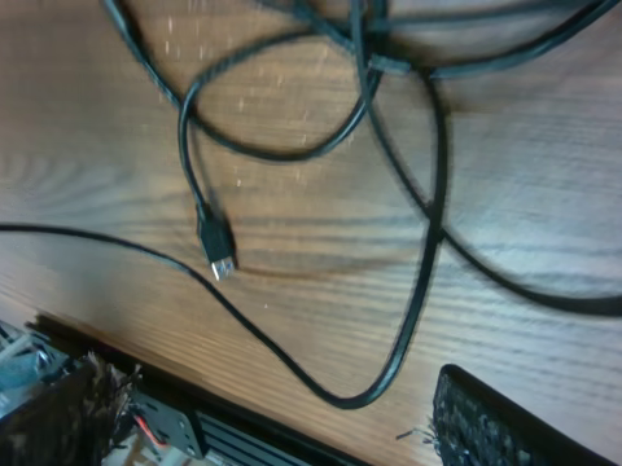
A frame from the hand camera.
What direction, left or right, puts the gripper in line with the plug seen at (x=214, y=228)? left
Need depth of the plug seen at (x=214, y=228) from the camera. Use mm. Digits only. 237
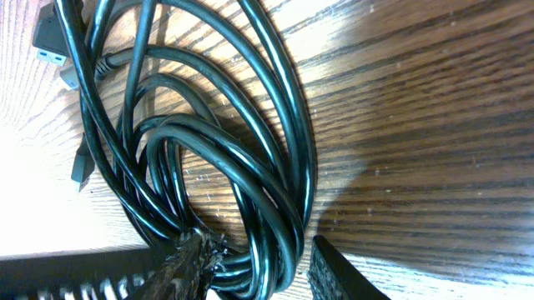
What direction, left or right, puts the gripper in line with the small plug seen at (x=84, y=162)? left
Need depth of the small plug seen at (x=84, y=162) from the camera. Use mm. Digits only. 170
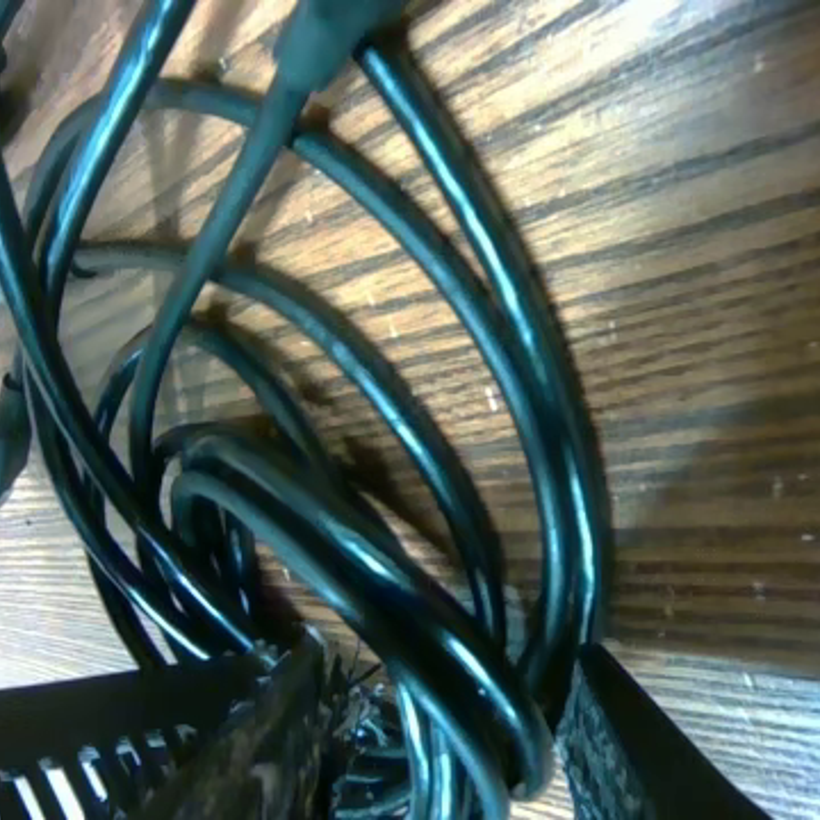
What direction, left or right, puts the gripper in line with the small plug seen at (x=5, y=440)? left
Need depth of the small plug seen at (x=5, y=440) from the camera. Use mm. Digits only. 178
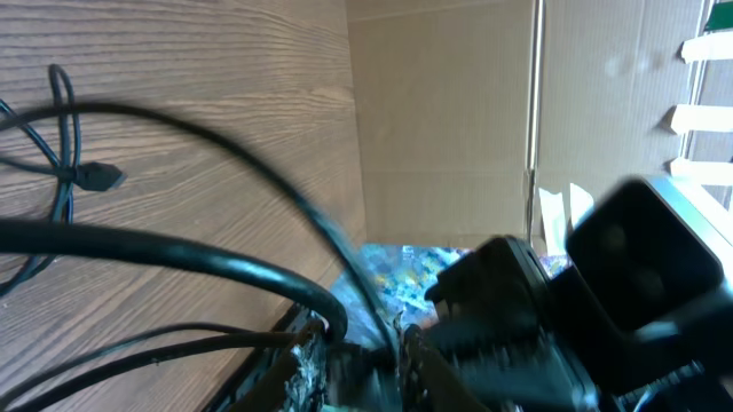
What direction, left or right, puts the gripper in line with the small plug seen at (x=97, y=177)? left
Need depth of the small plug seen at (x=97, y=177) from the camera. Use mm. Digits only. 330
